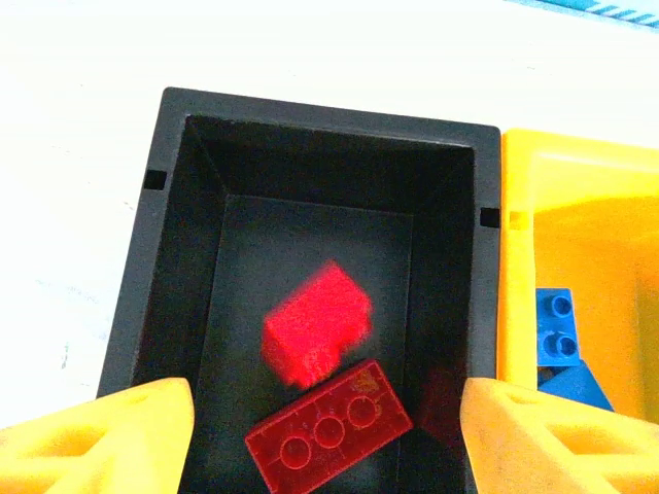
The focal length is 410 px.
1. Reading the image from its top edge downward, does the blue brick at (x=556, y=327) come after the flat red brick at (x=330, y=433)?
No
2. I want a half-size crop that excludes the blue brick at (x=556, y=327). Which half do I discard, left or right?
Right
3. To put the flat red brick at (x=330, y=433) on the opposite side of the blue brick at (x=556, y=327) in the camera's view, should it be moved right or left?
Right
